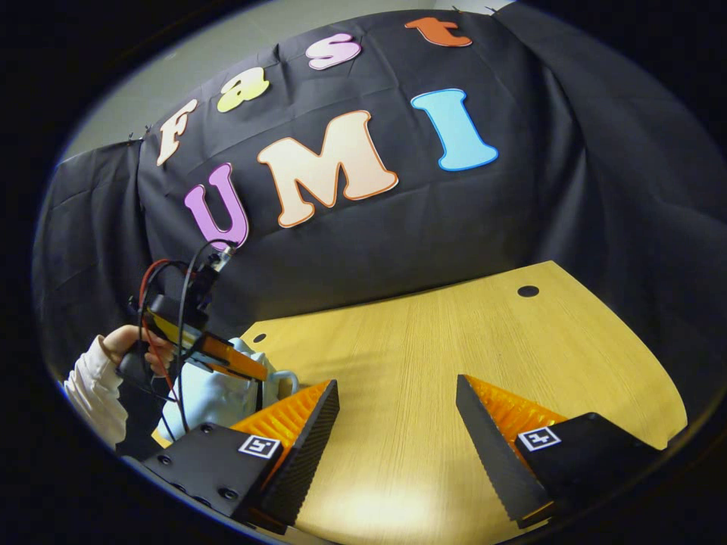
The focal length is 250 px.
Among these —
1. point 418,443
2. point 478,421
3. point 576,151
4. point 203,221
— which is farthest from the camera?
point 203,221

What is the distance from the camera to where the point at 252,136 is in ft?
2.033

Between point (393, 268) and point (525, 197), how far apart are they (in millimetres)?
458

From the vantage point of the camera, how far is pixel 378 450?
0.269 m

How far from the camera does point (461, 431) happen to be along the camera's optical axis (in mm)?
254

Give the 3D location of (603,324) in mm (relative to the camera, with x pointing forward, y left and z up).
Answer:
(292, -461, -111)

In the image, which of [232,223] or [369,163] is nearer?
[369,163]

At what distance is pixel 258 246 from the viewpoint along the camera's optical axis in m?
0.729

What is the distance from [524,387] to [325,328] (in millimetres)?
537

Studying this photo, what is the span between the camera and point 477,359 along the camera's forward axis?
1.260 ft

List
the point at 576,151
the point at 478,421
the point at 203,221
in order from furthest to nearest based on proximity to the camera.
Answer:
the point at 203,221
the point at 576,151
the point at 478,421

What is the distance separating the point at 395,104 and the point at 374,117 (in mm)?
82

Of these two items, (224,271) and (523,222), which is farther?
(224,271)

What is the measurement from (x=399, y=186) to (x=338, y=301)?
43.3 cm

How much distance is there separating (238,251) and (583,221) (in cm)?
115.5

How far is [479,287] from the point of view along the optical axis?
0.618m

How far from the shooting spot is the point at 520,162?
52.9 centimetres

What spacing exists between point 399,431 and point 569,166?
0.921m

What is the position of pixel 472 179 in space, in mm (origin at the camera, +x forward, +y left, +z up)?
(570, -283, 291)

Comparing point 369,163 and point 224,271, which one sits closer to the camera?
point 369,163

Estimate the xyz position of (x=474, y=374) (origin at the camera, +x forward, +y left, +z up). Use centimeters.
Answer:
(35.2, -18.4, -19.7)

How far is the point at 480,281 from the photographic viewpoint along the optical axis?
0.643m

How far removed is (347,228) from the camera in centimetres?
66.5
